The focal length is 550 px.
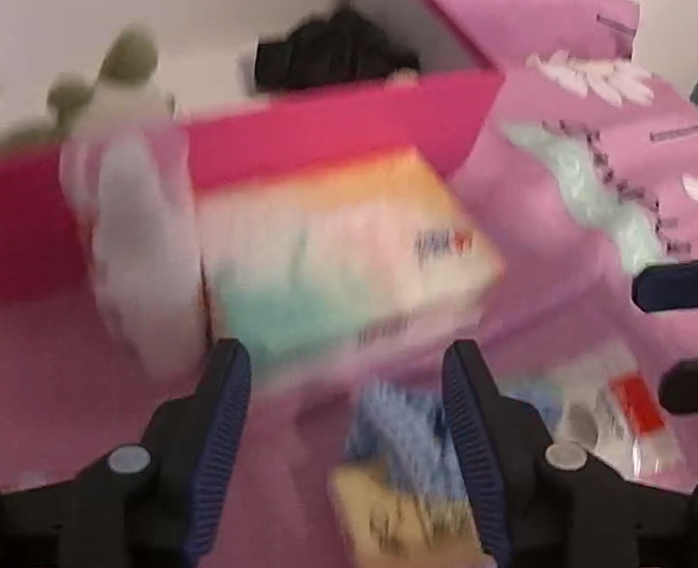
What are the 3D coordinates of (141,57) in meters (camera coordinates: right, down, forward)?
(-0.103, -0.109, 0.237)

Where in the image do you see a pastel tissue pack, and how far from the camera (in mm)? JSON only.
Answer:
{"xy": [347, 263], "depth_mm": 218}

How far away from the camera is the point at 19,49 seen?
0.941 feet

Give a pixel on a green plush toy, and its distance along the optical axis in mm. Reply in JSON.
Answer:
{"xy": [116, 76], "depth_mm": 236}

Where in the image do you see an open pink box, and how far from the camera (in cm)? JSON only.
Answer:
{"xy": [223, 143], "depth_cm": 21.5}

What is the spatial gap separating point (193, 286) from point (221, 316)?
15 millimetres

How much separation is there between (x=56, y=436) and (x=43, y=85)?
247mm

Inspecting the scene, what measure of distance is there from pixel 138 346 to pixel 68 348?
5.3cm

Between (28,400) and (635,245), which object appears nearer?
(28,400)

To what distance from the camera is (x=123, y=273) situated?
0.571 ft

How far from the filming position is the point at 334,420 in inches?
9.25

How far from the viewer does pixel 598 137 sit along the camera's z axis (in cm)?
38.6

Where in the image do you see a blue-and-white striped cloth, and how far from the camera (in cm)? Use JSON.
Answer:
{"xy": [401, 442], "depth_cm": 18.5}

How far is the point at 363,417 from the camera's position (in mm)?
196

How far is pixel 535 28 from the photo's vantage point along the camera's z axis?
0.486 m

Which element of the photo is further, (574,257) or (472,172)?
(472,172)

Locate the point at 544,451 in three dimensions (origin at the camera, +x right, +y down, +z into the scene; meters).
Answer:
(0.031, 0.027, 0.080)

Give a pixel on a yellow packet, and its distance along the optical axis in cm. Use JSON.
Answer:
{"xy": [401, 523], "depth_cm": 18.9}

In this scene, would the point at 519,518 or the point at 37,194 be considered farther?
the point at 37,194

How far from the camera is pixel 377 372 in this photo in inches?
9.69

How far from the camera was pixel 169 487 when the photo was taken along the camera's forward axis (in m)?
0.076

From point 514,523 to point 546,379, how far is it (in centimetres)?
20.4
